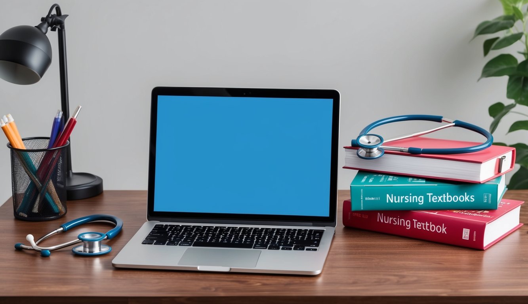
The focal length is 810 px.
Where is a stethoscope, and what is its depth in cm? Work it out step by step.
Location: (377, 140)
Edge pixels: (351, 140), (490, 134)
Size in pixels = √((490 - 351)² + (140 - 134)²) = 139 px
Actual size ≈ 22.3 cm
Depth = focal length × actual size / size in pixels = 810 × 22.3 / 139 = 129.9 cm
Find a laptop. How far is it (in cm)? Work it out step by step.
Location: (239, 180)
Edge pixels: (112, 261), (338, 122)
Size in pixels = √((338 - 112)² + (261 - 122)²) = 265 px
Actual size ≈ 43.3 cm
Depth = focal length × actual size / size in pixels = 810 × 43.3 / 265 = 132.4 cm
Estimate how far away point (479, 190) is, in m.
1.24
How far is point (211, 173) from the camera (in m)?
1.33
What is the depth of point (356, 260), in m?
1.18
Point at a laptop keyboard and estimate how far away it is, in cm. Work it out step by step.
Location: (235, 237)
Edge pixels: (147, 235), (320, 240)
Size in pixels = √((320 - 147)² + (240 - 235)²) = 173 px
Actual size ≈ 26.7 cm
Depth = focal length × actual size / size in pixels = 810 × 26.7 / 173 = 125.0 cm
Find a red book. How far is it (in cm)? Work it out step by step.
Location: (442, 224)
Edge pixels: (342, 221), (521, 224)
Size in pixels = √((521 - 342)² + (224 - 221)²) = 179 px
Actual size ≈ 27.6 cm
Depth = focal length × actual size / size in pixels = 810 × 27.6 / 179 = 124.9 cm
